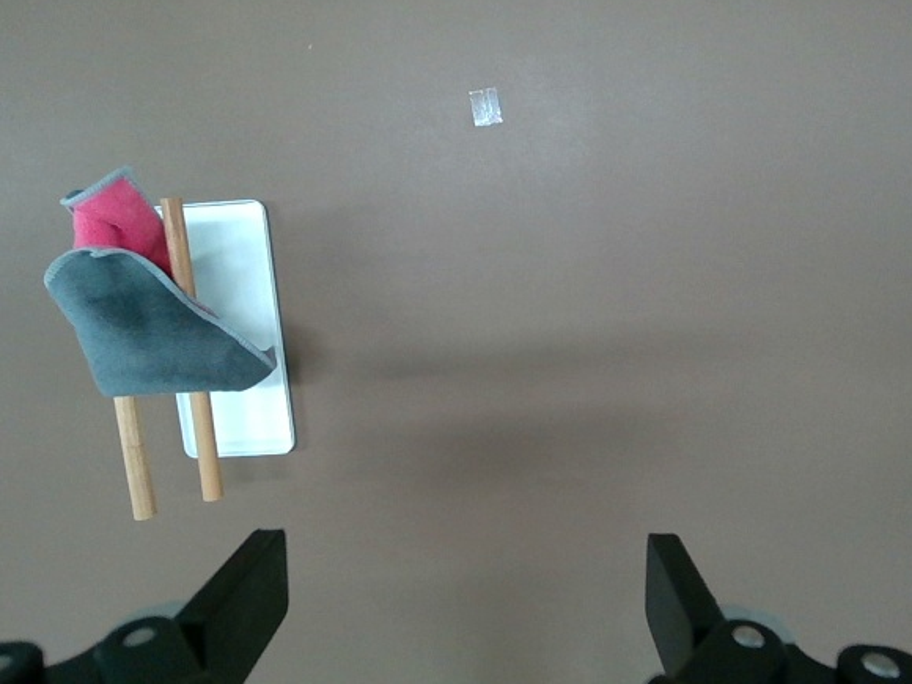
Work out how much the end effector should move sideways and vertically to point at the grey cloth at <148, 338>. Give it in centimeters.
24.7 to the left, 2.0 up

